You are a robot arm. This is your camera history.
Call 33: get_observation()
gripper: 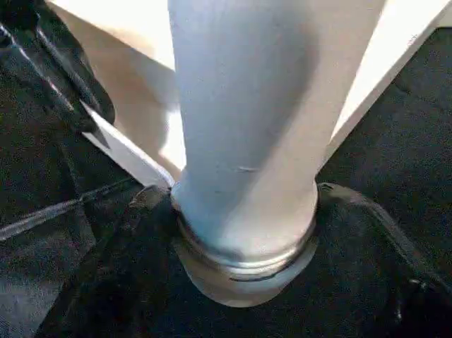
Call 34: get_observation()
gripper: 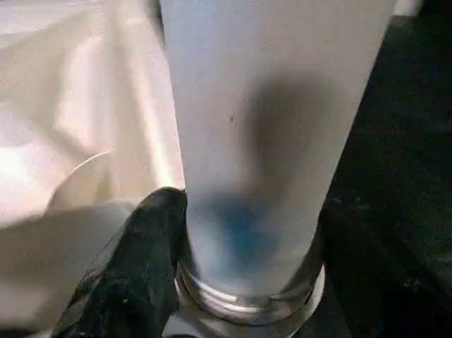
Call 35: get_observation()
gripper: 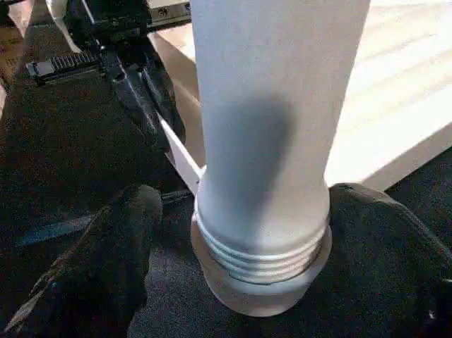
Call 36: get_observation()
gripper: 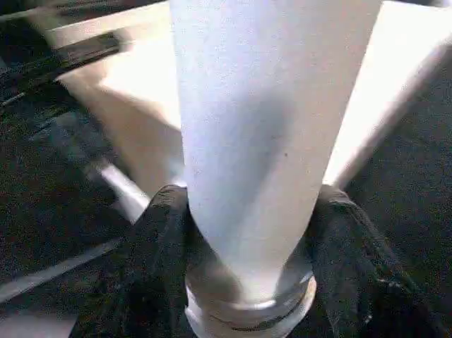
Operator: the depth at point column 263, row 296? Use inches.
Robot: 3.6
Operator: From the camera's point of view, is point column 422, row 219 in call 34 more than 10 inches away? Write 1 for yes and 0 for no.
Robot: 0
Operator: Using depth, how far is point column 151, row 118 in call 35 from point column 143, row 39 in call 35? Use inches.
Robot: 2.1
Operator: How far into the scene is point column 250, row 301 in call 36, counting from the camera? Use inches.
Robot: 3.6
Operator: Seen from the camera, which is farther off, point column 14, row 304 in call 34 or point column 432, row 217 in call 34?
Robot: point column 432, row 217 in call 34
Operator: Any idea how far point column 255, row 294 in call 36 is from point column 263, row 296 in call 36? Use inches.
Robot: 0.1
